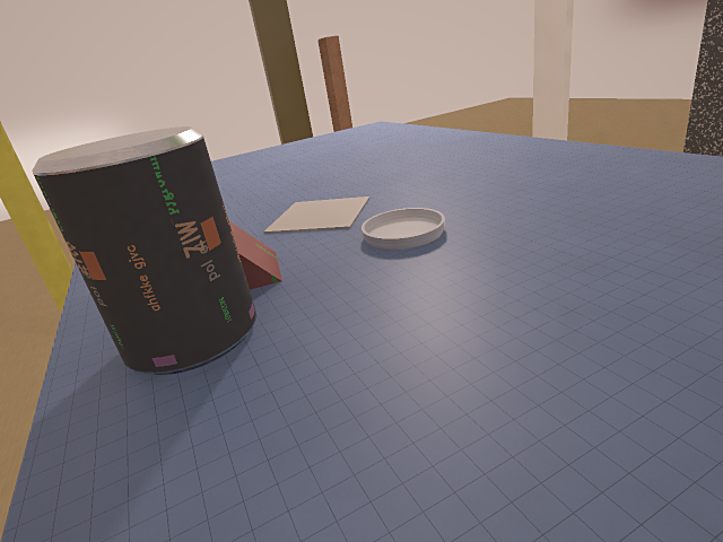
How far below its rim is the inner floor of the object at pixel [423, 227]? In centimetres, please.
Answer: 0.7
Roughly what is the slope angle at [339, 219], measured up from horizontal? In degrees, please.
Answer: 0
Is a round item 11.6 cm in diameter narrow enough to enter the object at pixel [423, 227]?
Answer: No.
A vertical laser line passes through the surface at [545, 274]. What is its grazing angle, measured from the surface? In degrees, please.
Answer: 90
